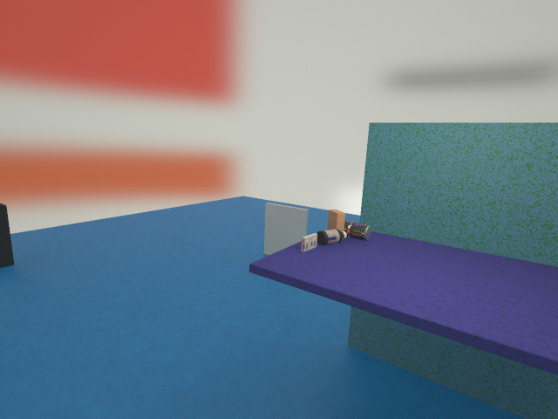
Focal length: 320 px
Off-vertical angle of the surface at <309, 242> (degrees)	1 deg
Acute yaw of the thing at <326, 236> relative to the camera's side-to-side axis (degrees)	30 deg
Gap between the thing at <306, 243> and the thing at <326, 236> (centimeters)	2.6 cm
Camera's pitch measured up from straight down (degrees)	78 deg
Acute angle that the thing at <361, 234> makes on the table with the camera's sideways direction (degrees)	37 deg
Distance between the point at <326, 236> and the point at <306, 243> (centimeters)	10.1 cm
